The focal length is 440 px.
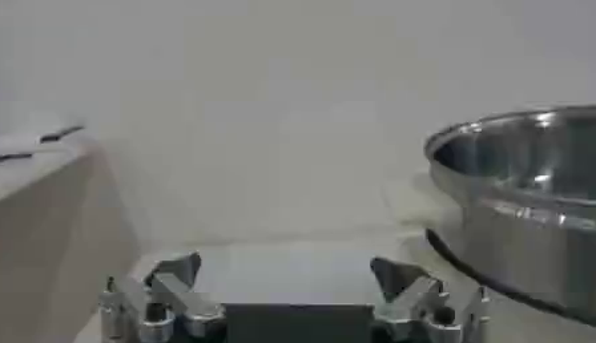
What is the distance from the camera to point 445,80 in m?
0.708

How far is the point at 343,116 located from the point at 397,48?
135 millimetres

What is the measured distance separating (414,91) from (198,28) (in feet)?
1.200

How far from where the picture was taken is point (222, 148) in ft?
2.487

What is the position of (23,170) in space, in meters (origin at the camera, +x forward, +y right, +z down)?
(0.574, -0.377, -0.001)

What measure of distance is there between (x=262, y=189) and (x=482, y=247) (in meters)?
0.502

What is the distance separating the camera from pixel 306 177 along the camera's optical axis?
765 mm

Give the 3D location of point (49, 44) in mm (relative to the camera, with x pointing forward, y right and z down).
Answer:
(722, -431, -221)

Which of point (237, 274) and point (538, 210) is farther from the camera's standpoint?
point (237, 274)

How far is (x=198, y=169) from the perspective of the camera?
0.771 m

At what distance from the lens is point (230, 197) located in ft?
2.563

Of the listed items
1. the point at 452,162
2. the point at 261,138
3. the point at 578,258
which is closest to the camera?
the point at 578,258

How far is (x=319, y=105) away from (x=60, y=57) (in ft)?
1.504

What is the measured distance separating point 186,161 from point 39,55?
31.9 cm

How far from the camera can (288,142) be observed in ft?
2.462

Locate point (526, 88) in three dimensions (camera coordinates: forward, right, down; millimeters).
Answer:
(698, 351, -129)

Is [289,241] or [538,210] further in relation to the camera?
[289,241]

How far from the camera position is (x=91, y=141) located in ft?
2.467

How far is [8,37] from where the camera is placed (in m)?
0.722

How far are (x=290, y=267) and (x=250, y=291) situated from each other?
7.8 centimetres

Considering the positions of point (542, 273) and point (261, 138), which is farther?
point (261, 138)

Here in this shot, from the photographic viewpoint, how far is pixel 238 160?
2.503ft

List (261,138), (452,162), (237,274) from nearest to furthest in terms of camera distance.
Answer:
(452,162) → (237,274) → (261,138)
